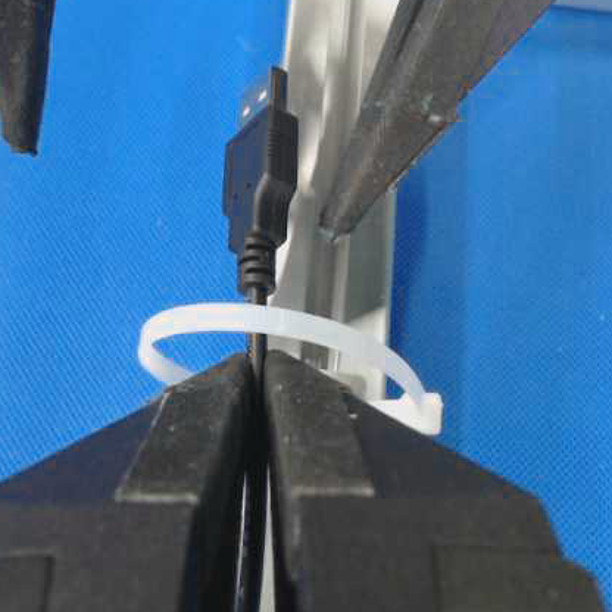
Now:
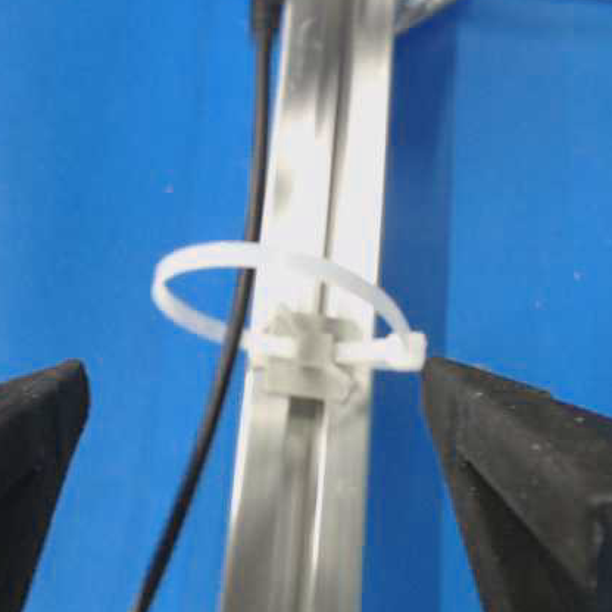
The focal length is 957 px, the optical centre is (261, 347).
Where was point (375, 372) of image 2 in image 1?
hidden
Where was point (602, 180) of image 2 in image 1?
out of view
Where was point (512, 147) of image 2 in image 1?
[529, 181]
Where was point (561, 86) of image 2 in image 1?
[580, 114]
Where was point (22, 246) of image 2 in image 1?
[2, 287]
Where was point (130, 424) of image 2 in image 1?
hidden
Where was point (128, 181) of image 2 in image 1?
[117, 217]
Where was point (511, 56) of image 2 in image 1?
[527, 82]
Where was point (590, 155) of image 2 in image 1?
out of view
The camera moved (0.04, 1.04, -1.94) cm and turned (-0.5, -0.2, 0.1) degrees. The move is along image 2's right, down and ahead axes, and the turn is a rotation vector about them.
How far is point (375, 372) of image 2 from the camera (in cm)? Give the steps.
Match in image 1: hidden, so can't triangulate
Estimated depth: about 25.0 cm
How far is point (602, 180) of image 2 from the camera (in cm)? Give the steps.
Match in image 1: out of view, so can't triangulate
Estimated depth: about 27.6 cm
